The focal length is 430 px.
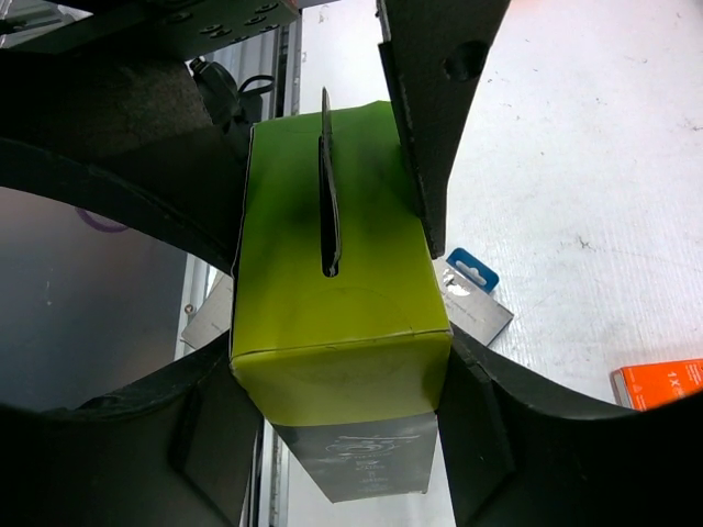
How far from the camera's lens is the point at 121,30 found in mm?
81

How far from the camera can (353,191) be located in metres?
0.13

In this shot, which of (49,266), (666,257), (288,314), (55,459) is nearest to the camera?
(55,459)

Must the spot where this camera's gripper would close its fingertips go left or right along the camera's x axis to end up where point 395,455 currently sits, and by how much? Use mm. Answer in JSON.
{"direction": "right", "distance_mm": 22}

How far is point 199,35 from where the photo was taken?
0.10 meters

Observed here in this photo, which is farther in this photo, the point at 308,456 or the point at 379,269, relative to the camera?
the point at 308,456

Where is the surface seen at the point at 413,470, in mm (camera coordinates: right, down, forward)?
(30, 97, 201)

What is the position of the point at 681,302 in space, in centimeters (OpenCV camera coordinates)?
(28.7, 3.5, 36.9)

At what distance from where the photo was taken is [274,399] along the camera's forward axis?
0.12 metres

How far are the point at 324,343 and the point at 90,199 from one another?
0.06 metres

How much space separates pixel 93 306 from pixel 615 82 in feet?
2.08

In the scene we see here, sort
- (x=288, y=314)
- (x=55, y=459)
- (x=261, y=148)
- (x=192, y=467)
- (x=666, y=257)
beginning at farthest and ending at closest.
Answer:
(x=666, y=257)
(x=261, y=148)
(x=288, y=314)
(x=192, y=467)
(x=55, y=459)

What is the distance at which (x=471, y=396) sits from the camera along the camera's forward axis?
0.292 feet

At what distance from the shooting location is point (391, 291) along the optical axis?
10.6 cm

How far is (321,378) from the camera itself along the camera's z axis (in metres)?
0.11

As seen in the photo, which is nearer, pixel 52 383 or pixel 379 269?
pixel 379 269

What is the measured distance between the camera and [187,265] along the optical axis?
49.1 centimetres

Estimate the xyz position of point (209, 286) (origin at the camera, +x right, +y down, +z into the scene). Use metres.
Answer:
(-0.153, 0.026, 0.473)

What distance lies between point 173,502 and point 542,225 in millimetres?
418

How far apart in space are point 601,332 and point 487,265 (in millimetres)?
113

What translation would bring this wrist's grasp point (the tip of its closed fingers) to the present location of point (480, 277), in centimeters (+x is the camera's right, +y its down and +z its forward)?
(12.3, -0.5, 24.4)

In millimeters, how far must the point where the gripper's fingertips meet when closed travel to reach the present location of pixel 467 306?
247

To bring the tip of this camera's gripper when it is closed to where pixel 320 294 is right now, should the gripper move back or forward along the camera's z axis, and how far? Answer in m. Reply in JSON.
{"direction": "back", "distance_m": 0.041}

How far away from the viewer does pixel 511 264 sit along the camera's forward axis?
1.354ft

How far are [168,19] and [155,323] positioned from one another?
0.44 metres

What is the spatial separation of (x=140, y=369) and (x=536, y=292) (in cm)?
41.0

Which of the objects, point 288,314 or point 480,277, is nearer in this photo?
point 288,314
